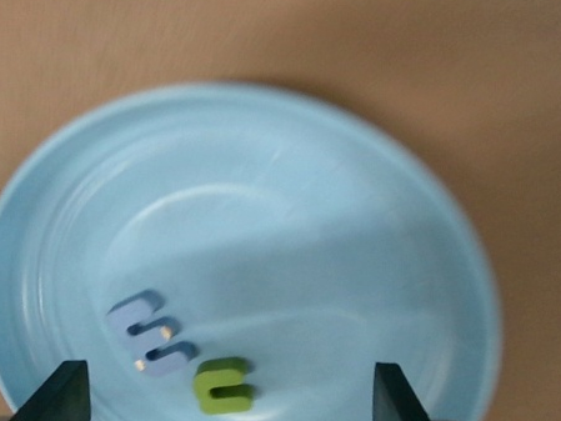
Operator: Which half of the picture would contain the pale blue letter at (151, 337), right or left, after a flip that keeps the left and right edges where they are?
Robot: left
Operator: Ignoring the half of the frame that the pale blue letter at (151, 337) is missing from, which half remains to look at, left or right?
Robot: left
